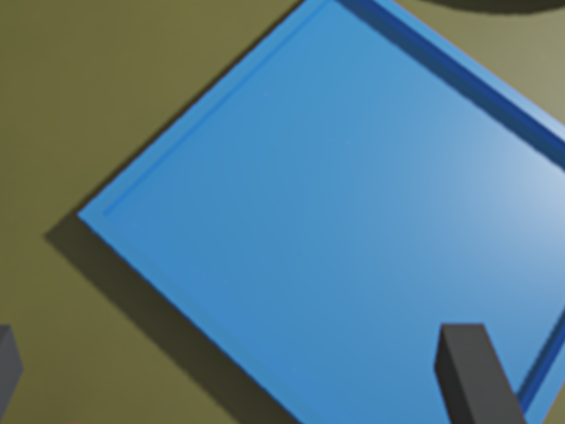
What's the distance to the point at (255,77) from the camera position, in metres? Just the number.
0.294
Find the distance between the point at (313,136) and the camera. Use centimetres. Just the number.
28.9
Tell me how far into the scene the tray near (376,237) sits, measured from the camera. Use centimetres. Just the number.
27.9
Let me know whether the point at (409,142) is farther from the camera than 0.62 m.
no
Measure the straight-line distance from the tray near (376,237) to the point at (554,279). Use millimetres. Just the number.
86
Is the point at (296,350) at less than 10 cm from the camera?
no
